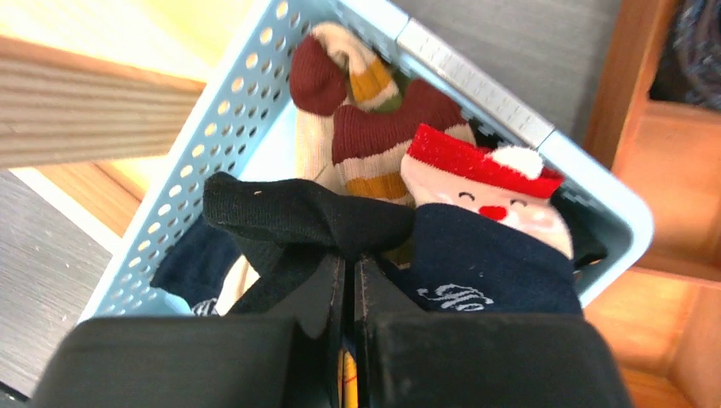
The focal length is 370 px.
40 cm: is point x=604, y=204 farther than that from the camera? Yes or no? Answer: no
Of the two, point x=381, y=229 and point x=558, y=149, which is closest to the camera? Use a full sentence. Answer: Of point x=381, y=229 and point x=558, y=149, nearest the camera position is point x=381, y=229.
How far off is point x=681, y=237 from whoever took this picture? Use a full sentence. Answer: The estimated depth of point x=681, y=237 from the camera is 22.6 cm.
